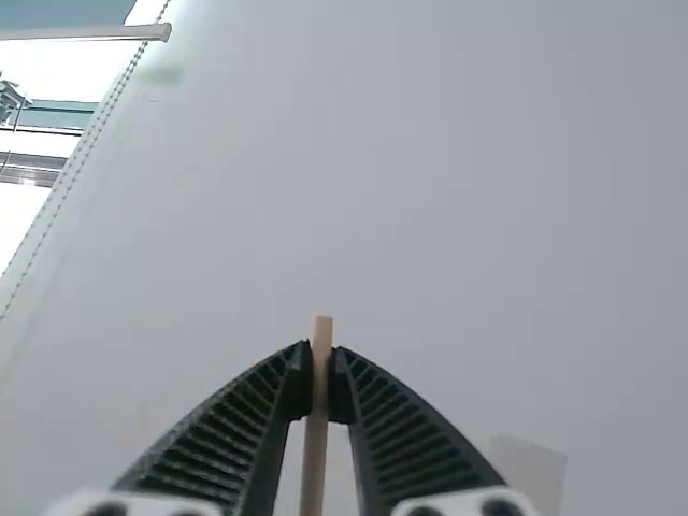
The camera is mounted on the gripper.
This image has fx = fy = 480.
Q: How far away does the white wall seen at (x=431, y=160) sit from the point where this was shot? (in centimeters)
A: 56.5 cm
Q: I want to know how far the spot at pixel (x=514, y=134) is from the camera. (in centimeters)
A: 55.8 cm
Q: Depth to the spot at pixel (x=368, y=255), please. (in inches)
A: 20.3 in
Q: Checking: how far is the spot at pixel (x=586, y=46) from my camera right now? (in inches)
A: 23.1 in
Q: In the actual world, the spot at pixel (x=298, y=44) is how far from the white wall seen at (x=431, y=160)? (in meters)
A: 0.296 m
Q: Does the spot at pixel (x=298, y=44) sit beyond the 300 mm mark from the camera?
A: yes
